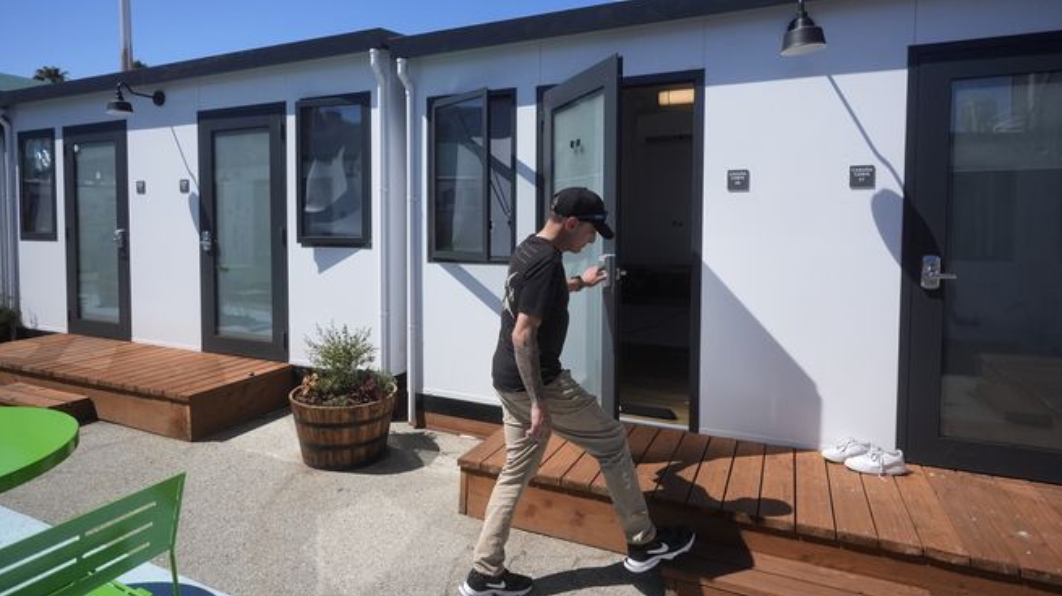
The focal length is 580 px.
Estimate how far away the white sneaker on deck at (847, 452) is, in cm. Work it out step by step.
Edge pixels: (824, 459), (866, 441)
Real span ≈ 24.1 cm
Span in pixels = √((866 − 824)² + (459 − 441)²) = 46 px
Depth = focal length × real span / span in pixels = 580 × 24.1 / 46 = 303.9 cm
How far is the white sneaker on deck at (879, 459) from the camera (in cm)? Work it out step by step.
Edge pixels: (844, 460), (907, 468)
Real span ≈ 31.8 cm
Span in pixels = √((907 − 844)² + (468 − 460)²) = 64 px
Depth = focal length × real span / span in pixels = 580 × 31.8 / 64 = 288.2 cm
